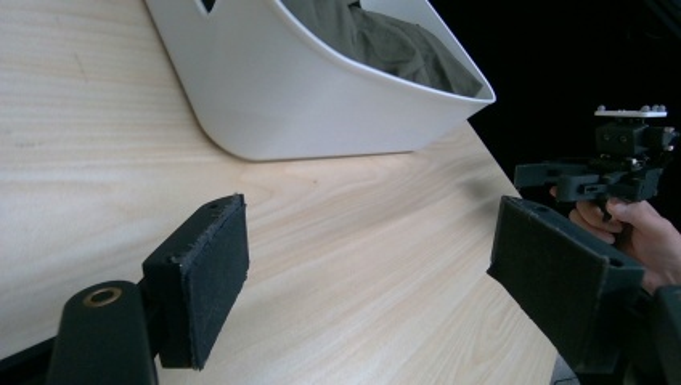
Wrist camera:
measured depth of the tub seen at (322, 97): 18 cm
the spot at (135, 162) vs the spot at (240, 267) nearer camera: the spot at (240, 267)
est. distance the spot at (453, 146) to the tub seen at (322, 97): 33 cm
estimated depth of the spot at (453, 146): 47 cm
